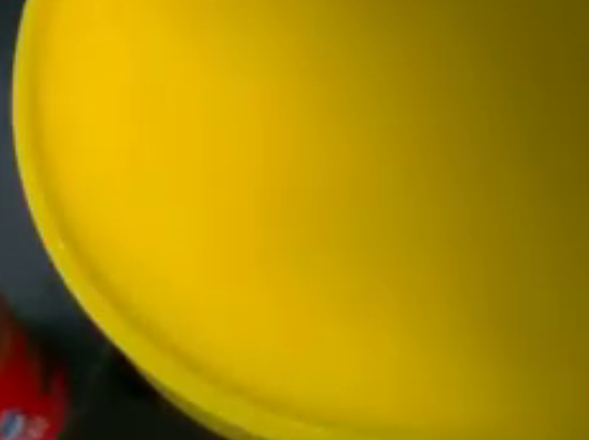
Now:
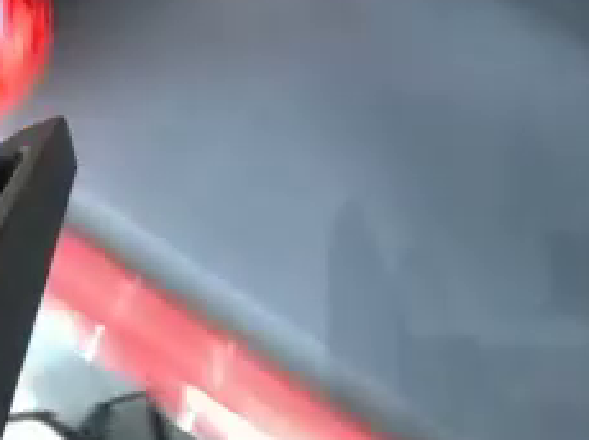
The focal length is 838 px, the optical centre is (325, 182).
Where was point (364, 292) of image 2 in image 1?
out of view
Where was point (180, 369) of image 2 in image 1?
out of view
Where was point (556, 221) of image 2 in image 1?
out of view
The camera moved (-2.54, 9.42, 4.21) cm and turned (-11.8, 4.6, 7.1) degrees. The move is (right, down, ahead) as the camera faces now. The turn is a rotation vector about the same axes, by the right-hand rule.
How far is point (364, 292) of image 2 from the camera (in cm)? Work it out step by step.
Match in image 1: out of view, so can't triangulate
Depth ≈ 25.2 cm
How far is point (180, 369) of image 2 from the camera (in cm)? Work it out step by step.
Match in image 1: out of view, so can't triangulate
Depth ≈ 25.9 cm
